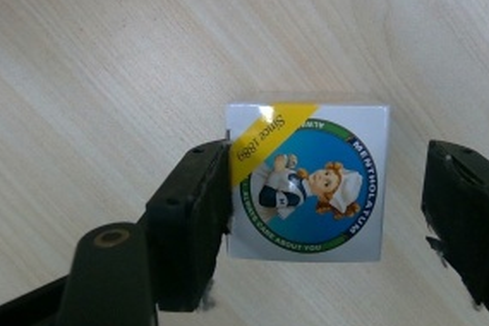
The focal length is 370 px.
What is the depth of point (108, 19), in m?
0.154
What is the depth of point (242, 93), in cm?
16.0
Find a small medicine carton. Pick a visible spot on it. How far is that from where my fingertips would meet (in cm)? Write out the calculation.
Where the fingertips would meet: pixel (324, 165), depth: about 11.2 cm
Small medicine carton: pixel (309, 151), depth: about 8.3 cm
Ahead = object depth - fingertip depth = 8.3 - 11.2 = -2.9 cm
Right of the fingertips: about -0.5 cm
Down from the fingertips: about -0.5 cm
Total distance = sqrt(ahead^2 + right^2 + down^2) = sqrt((-2.9)^2 + (-0.5)^2 + (-0.5)^2) = 3.0 cm
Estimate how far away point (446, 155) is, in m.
0.092
